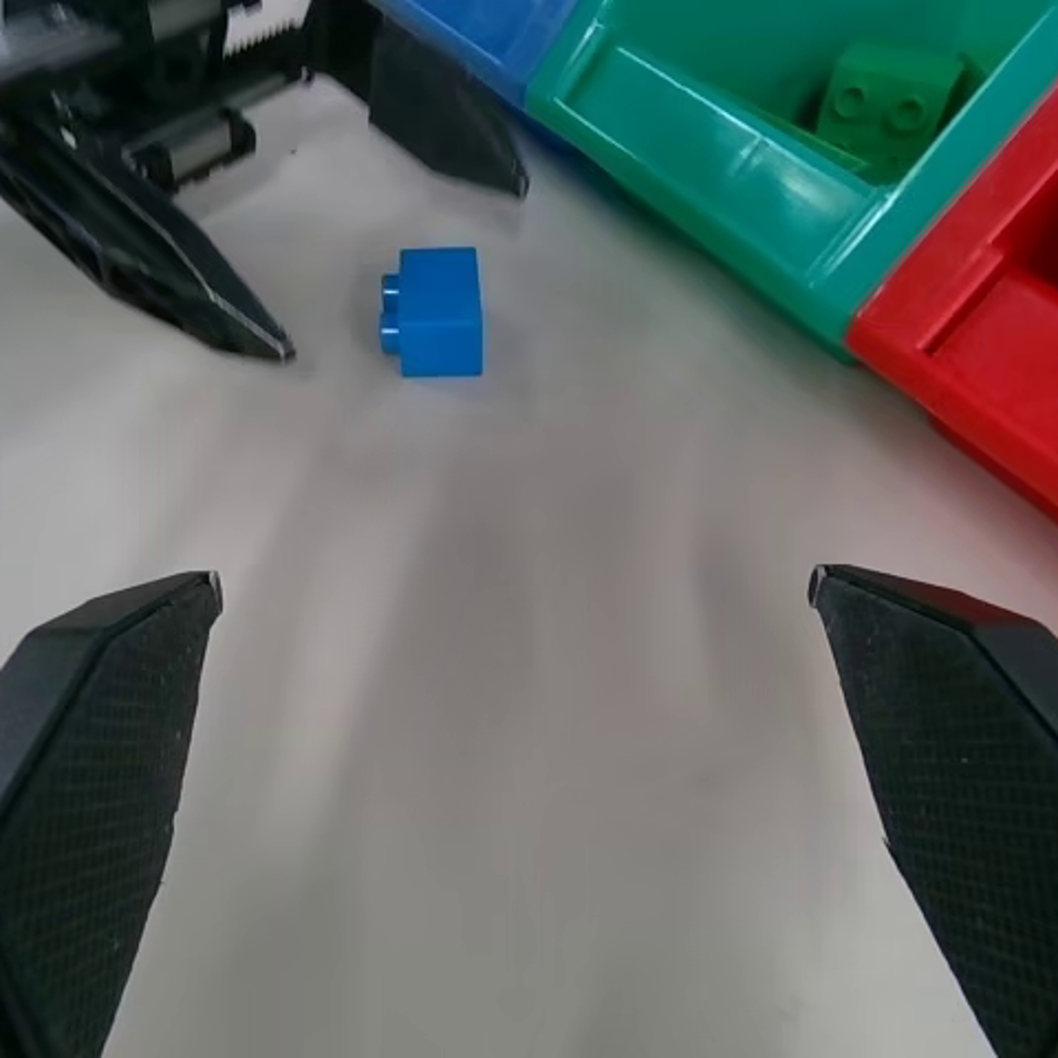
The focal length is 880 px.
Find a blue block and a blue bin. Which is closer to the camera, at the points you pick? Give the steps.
Blue block: at (430, 325), depth ≈ 20.5 cm
Blue bin: at (499, 38), depth ≈ 23.3 cm
Comparison: 20.5 < 23.3
Closer to the camera: blue block
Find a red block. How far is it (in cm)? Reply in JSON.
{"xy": [1037, 320], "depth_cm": 16.0}
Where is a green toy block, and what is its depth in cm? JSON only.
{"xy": [891, 98], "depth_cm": 24.7}
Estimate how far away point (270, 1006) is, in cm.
12.0
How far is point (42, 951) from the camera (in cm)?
6.2
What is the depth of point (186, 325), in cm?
21.6
